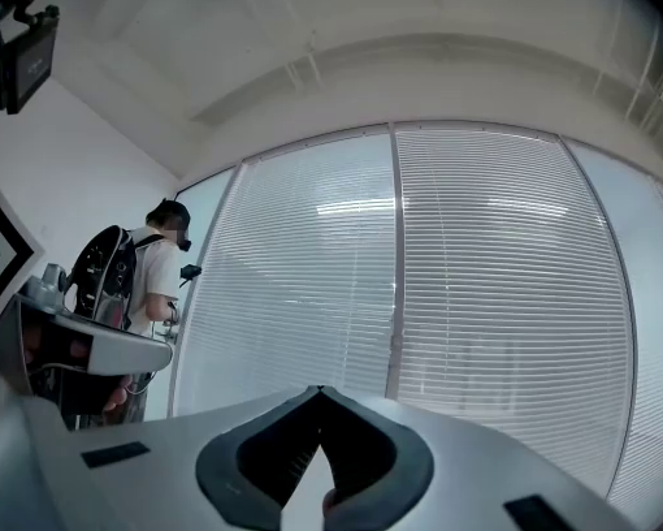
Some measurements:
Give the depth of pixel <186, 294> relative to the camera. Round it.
about 101 cm

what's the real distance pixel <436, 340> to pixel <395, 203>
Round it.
about 56 cm

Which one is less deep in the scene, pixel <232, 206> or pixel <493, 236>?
pixel <493, 236>

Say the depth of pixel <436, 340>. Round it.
about 55 cm

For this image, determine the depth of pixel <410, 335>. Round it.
about 59 cm

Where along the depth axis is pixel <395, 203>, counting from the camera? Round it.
about 81 cm

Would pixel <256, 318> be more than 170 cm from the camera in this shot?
no

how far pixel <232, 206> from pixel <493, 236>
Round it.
about 141 cm

